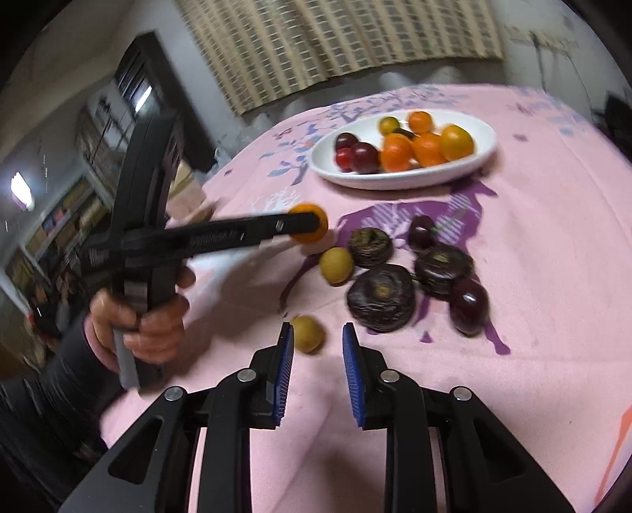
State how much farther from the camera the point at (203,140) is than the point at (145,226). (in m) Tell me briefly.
1.288 m more distance.
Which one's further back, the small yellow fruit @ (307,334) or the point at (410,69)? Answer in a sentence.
The point at (410,69) lies farther out.
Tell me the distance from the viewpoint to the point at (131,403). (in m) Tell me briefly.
About 0.176 m.
